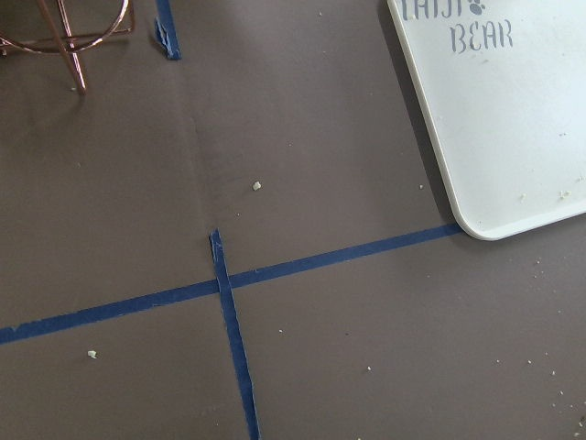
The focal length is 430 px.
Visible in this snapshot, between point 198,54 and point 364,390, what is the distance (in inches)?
11.44

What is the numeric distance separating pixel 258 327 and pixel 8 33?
27.1 cm

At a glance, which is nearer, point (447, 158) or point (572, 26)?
point (447, 158)

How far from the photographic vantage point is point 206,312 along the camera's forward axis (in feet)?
0.991

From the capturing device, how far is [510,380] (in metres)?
0.368

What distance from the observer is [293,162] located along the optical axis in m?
0.341

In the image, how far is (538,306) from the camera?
0.391m

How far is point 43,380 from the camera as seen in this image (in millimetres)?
266

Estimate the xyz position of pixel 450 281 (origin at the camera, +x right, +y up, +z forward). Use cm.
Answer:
(13.5, -5.1, 36.6)

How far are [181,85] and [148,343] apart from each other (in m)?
0.190

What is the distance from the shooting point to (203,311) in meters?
0.302

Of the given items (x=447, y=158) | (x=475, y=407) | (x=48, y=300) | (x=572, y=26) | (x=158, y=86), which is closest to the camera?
(x=48, y=300)

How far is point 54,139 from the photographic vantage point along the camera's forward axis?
0.292 m

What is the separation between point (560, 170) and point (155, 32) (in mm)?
398

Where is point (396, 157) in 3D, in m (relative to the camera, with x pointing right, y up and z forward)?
(0.090, 0.057, 0.372)

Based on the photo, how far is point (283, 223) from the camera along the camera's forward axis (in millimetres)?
330

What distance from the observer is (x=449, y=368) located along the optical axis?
352 mm

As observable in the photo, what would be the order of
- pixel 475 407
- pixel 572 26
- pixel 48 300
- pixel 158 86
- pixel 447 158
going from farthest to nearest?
1. pixel 572 26
2. pixel 447 158
3. pixel 475 407
4. pixel 158 86
5. pixel 48 300

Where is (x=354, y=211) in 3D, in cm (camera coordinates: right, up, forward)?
(5.0, 0.9, 35.0)

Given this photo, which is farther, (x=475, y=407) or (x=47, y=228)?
(x=475, y=407)

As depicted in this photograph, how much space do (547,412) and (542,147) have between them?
0.249 metres

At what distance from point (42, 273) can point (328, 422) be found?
0.734 feet

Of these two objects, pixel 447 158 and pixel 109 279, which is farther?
pixel 447 158
